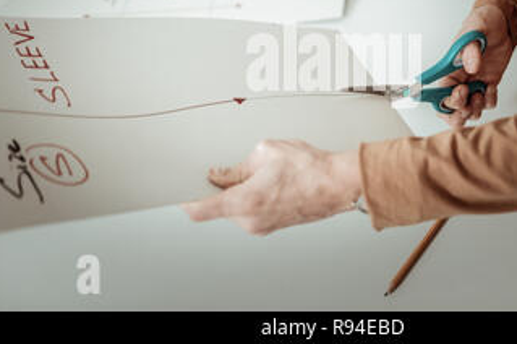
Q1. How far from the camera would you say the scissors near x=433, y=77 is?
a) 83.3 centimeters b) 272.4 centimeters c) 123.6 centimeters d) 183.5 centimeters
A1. c)

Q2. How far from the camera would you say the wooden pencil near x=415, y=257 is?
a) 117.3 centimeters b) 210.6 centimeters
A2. a)

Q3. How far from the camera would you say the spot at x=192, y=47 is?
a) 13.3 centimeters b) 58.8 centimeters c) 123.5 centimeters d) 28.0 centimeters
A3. c)

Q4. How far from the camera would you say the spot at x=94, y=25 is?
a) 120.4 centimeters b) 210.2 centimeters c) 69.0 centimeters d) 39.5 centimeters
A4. a)

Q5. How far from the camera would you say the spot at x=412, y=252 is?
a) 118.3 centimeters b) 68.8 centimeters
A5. a)

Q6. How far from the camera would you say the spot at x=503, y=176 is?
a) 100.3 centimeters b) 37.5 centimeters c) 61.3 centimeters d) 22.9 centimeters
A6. a)

